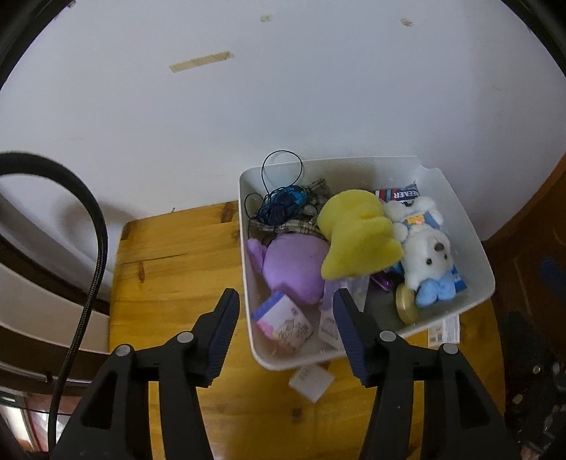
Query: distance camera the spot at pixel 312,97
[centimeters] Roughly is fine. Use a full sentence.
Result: The spot at pixel 312,97 sits 22cm from the camera.
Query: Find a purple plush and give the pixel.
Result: 294,266
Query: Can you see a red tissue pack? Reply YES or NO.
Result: NO
